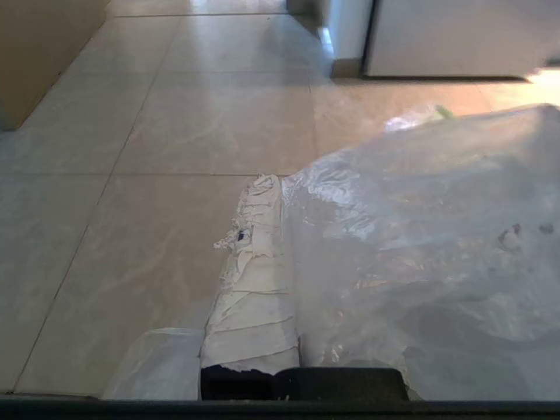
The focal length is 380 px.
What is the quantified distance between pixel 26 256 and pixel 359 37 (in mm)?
1289

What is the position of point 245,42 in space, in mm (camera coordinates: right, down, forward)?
(-164, -765, 1715)

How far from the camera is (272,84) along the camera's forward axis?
4.788 feet

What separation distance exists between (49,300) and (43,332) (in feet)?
0.25

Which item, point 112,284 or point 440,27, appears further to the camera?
point 440,27

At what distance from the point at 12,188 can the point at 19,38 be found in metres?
0.58

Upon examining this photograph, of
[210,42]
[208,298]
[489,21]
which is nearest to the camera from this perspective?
[208,298]

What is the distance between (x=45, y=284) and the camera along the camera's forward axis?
826 millimetres

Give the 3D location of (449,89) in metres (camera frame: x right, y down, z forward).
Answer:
(0.622, -0.446, 1.453)

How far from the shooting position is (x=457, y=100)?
1.40 metres

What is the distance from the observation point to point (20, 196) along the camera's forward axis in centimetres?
101.5

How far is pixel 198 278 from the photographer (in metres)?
0.85

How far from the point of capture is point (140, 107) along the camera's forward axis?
1336 mm

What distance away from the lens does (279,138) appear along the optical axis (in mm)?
1223

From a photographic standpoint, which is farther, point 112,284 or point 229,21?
point 229,21

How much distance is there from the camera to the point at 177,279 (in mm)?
851

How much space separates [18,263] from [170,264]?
0.38 metres

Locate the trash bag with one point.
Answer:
[434, 233]
